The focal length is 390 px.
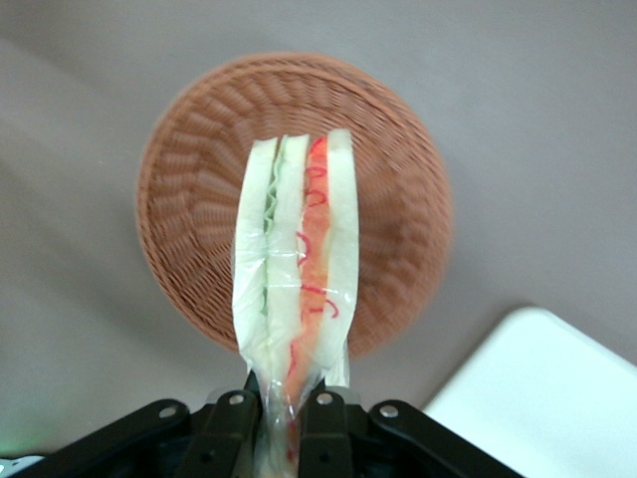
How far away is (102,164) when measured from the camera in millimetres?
417

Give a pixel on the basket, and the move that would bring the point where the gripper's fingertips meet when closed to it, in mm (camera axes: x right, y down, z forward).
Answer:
[198, 188], offset (-114, -110, 234)

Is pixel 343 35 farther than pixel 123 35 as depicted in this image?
No

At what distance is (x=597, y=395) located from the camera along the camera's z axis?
0.42 meters

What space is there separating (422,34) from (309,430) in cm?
35.4

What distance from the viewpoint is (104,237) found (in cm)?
44.1

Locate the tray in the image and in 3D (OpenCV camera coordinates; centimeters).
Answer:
(537, 398), at (24.2, 17.3, 42.8)

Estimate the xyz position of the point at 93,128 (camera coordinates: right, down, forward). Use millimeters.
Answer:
(-242, -122, 407)

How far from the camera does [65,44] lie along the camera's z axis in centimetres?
38.6

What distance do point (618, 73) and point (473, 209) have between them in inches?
6.46

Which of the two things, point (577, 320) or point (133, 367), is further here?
point (133, 367)

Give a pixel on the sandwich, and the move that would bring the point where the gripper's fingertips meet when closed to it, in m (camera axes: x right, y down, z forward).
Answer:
(298, 269), offset (0.003, -0.043, -0.016)

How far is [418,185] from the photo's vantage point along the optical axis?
34.4 cm

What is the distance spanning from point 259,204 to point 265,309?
46 mm

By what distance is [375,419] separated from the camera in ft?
0.35

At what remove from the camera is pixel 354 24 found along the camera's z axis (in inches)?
13.76

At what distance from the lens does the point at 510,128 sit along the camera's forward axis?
1.172 feet

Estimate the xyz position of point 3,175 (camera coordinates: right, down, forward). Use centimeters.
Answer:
(-35.9, -7.7, 43.4)

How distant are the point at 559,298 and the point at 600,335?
0.06 meters

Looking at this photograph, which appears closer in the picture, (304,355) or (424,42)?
(304,355)
